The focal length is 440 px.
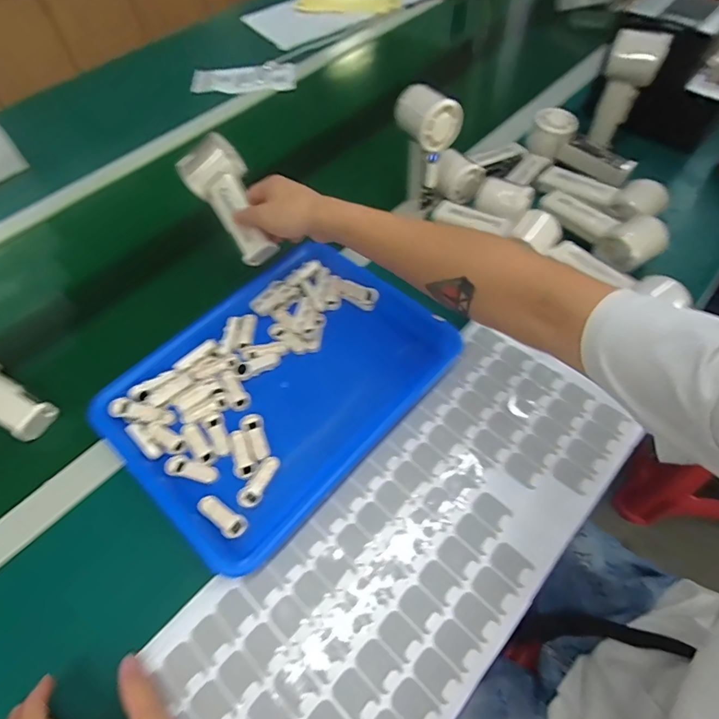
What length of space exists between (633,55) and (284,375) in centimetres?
61.3

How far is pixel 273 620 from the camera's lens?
14.01 inches

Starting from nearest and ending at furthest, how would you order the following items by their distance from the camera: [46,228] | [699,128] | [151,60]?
[699,128] → [46,228] → [151,60]

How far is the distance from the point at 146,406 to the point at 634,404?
17.31 inches

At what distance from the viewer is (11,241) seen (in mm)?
835

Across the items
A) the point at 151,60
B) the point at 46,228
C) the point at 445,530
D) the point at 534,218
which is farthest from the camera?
the point at 151,60

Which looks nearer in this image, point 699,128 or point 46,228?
point 699,128

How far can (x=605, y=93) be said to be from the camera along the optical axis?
65.4 cm

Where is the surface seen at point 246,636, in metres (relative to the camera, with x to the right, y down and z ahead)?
(-0.092, 0.226, 0.349)

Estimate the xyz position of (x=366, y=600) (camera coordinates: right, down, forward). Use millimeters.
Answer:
(6, 202, 359)

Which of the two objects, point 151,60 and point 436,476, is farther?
point 151,60

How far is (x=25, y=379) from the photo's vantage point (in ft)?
3.00

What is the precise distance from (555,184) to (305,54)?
0.60 m

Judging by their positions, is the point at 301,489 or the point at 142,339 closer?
the point at 301,489

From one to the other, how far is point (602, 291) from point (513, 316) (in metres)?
0.07

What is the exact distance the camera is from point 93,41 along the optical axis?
6.606ft

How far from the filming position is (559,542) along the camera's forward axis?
14.80 inches

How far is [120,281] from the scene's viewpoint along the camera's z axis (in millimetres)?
1002

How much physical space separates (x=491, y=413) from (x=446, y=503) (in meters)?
0.11

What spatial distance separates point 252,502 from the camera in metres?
0.41

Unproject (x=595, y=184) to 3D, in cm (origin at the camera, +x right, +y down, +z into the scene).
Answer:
(32.6, -24.1, 60.8)

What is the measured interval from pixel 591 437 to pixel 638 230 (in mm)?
264

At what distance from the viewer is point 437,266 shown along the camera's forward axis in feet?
1.22
